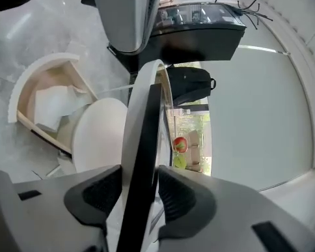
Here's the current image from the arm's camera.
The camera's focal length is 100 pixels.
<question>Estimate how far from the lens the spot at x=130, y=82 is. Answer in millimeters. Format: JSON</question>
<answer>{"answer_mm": 997}</answer>
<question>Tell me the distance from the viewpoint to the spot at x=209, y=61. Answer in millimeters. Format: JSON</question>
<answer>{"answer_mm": 1032}</answer>
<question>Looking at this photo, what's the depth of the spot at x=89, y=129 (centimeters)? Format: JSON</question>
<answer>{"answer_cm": 30}</answer>
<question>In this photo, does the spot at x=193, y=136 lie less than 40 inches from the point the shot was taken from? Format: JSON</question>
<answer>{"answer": true}</answer>
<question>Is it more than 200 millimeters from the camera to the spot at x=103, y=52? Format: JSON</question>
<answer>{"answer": true}</answer>
